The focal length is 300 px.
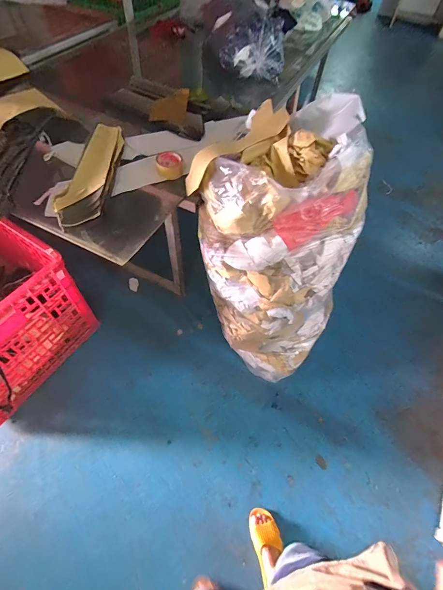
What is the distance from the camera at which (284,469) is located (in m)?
1.104

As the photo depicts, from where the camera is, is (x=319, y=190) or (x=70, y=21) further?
(x=70, y=21)

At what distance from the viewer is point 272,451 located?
3.746ft

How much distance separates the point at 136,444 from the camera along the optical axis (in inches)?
44.24

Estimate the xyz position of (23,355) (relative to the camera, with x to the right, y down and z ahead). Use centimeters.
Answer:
(-70.4, 21.5, 105.3)

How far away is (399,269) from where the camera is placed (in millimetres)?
1528

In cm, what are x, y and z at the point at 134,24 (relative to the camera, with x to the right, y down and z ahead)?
(-49.0, -152.7, 166.8)

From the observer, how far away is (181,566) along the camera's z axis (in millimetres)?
958

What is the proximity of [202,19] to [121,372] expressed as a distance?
2026 millimetres

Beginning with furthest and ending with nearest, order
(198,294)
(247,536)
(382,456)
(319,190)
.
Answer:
(198,294) → (382,456) → (247,536) → (319,190)

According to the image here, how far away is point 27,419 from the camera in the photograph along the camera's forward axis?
115.2 centimetres

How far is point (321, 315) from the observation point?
1245mm

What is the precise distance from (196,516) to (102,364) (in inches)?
28.38

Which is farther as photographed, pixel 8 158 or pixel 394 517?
pixel 394 517

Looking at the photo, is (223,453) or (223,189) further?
(223,453)

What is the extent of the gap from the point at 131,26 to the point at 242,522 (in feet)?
8.101

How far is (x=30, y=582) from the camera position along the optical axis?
93.7 centimetres

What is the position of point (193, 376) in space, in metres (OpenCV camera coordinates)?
(-0.120, 0.346, 1.254)

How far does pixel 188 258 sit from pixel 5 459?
1039 mm

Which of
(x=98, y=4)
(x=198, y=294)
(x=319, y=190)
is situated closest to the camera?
(x=319, y=190)

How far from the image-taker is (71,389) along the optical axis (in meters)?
1.262

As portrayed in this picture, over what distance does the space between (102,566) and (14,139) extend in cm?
136.8

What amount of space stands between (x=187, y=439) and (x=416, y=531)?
83.7cm
